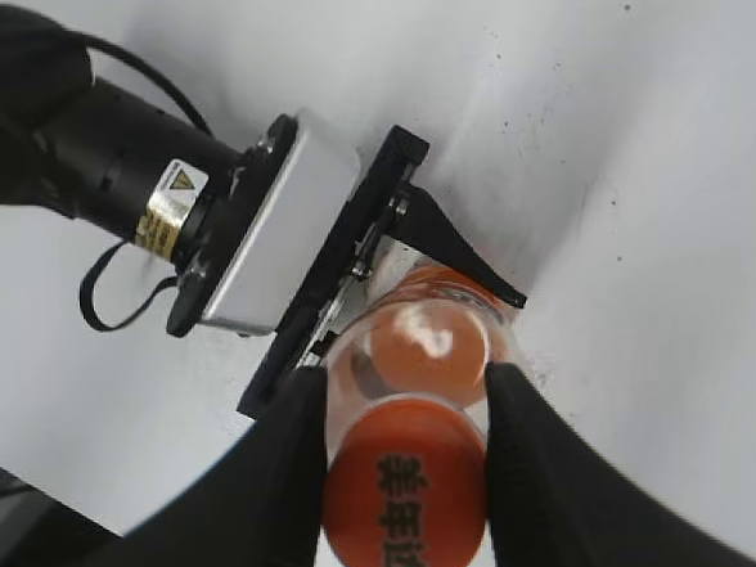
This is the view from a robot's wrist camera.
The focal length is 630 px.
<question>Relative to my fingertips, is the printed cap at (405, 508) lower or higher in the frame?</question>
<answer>lower</answer>
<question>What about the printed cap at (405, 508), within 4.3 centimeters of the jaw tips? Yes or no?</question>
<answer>yes</answer>
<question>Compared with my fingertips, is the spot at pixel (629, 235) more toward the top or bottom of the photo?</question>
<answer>top</answer>
